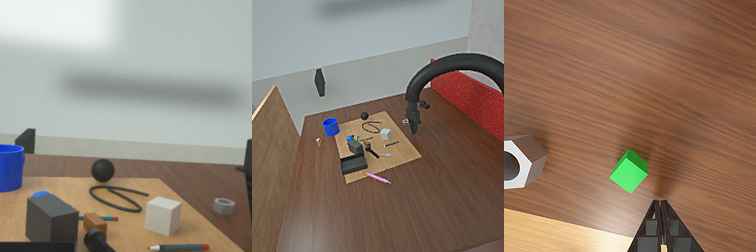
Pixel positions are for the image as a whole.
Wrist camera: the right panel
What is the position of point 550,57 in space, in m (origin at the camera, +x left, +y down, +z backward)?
(0.062, -0.055, -0.133)

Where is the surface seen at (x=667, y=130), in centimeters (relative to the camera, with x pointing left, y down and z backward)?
(-3.3, 0.4, -13.2)

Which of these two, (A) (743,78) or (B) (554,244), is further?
(B) (554,244)

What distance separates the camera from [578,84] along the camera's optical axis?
5.28 inches

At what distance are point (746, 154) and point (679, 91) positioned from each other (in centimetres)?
8.2

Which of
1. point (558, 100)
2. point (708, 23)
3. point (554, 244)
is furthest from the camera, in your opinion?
point (554, 244)

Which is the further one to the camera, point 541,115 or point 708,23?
point 541,115

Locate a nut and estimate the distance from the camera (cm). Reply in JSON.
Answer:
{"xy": [504, 165], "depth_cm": 14.6}

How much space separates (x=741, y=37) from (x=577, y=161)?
0.554ft

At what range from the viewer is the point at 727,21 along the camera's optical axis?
0.368 feet

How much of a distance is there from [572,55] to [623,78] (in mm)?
44

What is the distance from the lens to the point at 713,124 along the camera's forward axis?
0.416 ft

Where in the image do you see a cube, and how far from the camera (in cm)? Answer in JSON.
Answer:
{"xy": [629, 171], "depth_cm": 12.0}

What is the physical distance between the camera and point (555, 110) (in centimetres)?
14.0

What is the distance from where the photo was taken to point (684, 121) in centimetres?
12.9

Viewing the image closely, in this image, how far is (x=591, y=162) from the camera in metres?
0.146

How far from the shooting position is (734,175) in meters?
0.133

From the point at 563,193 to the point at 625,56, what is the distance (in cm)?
13.5

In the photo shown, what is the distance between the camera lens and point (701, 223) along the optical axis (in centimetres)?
14.5
